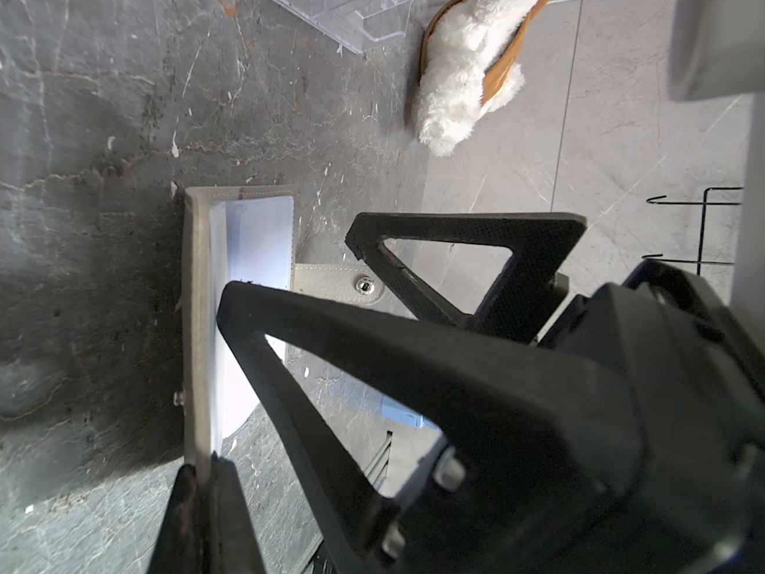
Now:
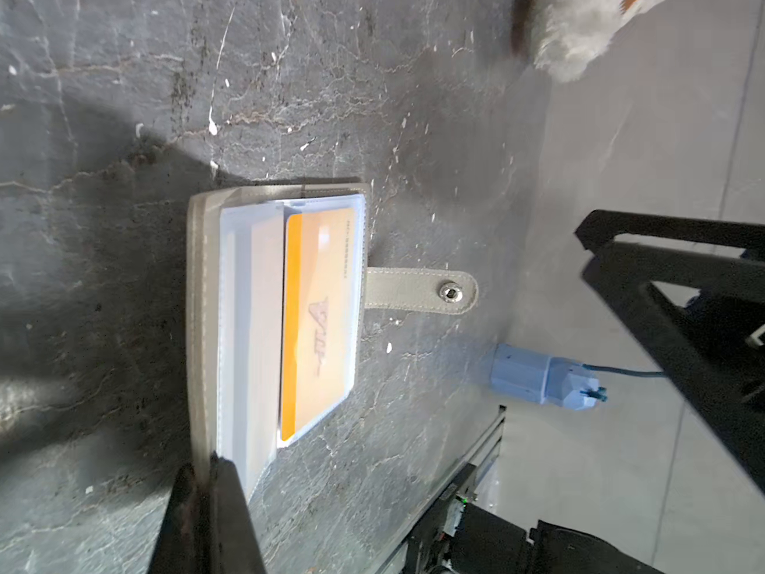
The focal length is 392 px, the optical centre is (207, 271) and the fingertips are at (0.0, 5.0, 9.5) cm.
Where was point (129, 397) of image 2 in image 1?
[78, 408]
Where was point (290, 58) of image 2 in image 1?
[242, 99]
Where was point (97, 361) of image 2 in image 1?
[50, 368]
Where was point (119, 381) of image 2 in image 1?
[70, 391]
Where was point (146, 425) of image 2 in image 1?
[92, 438]
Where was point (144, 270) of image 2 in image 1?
[104, 279]
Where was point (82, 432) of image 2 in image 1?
[28, 445]
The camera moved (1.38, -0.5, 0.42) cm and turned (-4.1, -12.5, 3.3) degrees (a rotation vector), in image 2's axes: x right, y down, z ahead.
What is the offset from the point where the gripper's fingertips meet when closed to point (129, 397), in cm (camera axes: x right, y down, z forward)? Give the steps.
Match in image 1: (78, 408)
Lens distortion: small
Corrected for the turn = (78, 408) rotated by (4.1, 12.5, -3.3) degrees = (176, 376)
Disparity in x = 176 − 129 = 47 px
Pixels from centre = 176 − 207 = -31 px
Depth = (focal length × move right − pixels from centre × move ahead) / disparity = (392 × 1.38 − (-31) × 0.42) / 47 = (540.96 − (-13.02)) / 47 = 553.98 / 47 = 11.8 cm
Right of the camera ≈ -2.3 cm
Down from the camera ≈ 3.6 cm
Offset = (right, down, depth) − fingertips = (-2.3, 3.6, 11.8) − (0.0, 5.0, 9.5) = (-2.3, -1.4, 2.3) cm
Between the fingers? no
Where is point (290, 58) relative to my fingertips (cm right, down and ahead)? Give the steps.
Match in image 1: (242, 99)
Lens distortion: small
Corrected for the turn = (242, 99) rotated by (4.1, 12.5, -3.3) degrees = (322, 51)
Disparity in x = 322 − 290 = 32 px
Pixels from centre = 322 − 207 = 115 px
Depth = (focal length × move right − pixels from centre × move ahead) / disparity = (392 × 1.38 − 115 × 0.42) / 32 = (540.96 − 48.3) / 32 = 492.66 / 32 = 15.4 cm
Right of the camera ≈ 3.3 cm
Down from the camera ≈ -7.8 cm
Offset = (right, down, depth) − fingertips = (3.3, -7.8, 15.4) − (0.0, 5.0, 9.5) = (3.3, -12.8, 5.9) cm
Between the fingers? no
